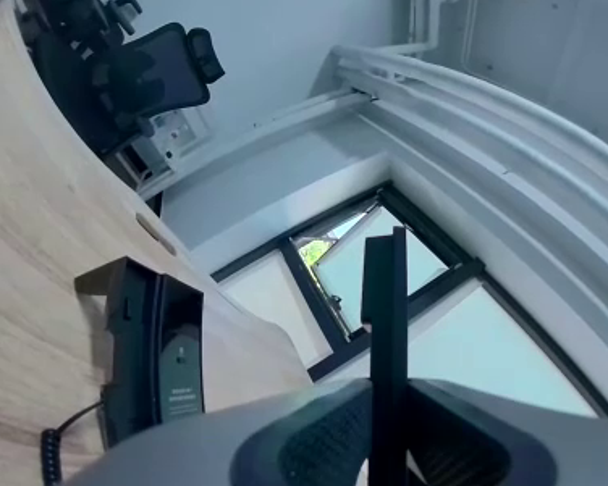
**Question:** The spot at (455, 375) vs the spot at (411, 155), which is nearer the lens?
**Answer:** the spot at (455, 375)

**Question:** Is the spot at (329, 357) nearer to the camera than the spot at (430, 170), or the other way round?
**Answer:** the spot at (329, 357)

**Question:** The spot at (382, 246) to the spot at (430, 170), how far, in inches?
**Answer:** 55.5 in

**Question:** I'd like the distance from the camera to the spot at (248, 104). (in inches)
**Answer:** 77.5 in

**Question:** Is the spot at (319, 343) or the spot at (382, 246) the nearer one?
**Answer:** the spot at (382, 246)

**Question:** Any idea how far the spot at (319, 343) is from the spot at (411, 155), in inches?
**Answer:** 49.0 in

